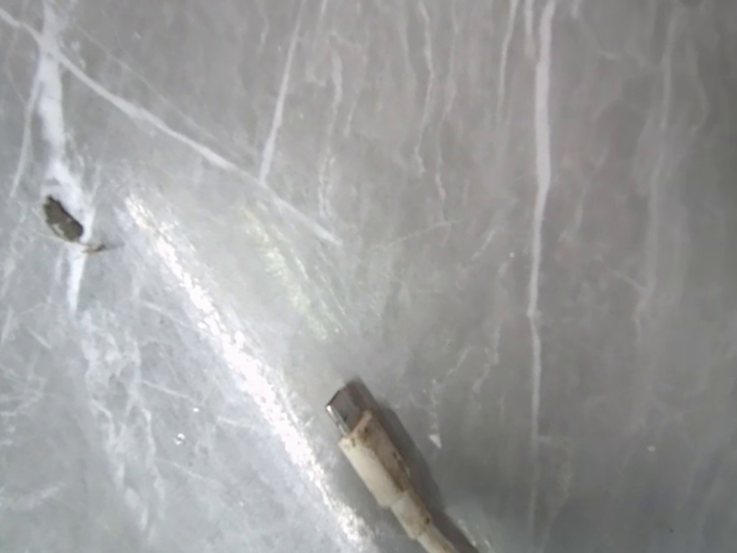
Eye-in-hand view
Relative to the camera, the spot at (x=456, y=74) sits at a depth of 0.10m.
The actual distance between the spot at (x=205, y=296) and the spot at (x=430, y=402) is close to 0.05m.
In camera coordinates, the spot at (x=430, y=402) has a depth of 0.11m.
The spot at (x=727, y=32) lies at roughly 0.10m from the camera.
